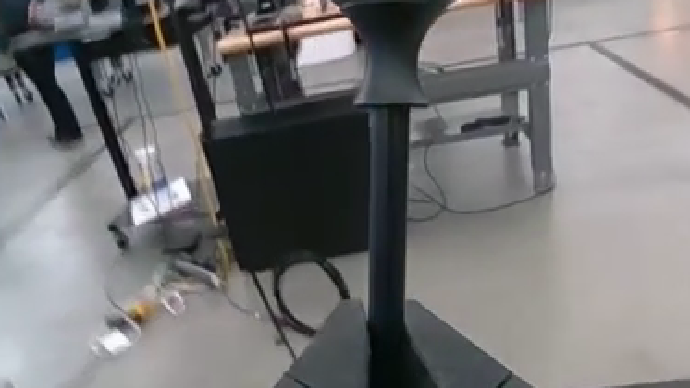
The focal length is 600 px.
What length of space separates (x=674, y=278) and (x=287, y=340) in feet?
4.055

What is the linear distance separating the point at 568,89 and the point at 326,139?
6.817 feet

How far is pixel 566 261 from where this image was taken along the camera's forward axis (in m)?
2.050

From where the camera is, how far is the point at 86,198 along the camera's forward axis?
3.389 metres

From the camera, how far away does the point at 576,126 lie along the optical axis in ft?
10.152

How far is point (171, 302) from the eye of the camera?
2.247 metres

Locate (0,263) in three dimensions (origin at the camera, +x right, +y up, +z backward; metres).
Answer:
(-1.662, -0.335, -2.814)

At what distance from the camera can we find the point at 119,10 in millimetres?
2333

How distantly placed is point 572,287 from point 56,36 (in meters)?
2.111

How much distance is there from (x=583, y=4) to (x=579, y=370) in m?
4.200

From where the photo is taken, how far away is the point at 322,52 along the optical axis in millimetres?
3089

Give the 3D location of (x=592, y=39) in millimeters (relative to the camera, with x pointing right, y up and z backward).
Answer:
(1738, 1080, -4311)

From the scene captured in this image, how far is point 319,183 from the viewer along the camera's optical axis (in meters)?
2.175

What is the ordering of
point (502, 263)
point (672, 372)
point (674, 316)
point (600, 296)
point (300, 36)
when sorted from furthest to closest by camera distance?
point (300, 36)
point (502, 263)
point (600, 296)
point (674, 316)
point (672, 372)

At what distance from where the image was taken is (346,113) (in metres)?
2.095

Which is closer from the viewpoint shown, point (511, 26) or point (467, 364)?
point (467, 364)

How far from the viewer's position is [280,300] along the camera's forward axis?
1945 millimetres

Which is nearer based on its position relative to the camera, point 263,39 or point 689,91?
point 263,39

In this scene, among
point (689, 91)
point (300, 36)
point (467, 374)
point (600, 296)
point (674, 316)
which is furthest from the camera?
point (689, 91)

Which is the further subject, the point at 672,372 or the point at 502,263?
the point at 502,263

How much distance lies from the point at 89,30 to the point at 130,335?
118.4 centimetres

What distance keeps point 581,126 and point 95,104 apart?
2.341 m

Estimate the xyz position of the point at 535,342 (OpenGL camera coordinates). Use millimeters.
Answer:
(545, -428, -1708)
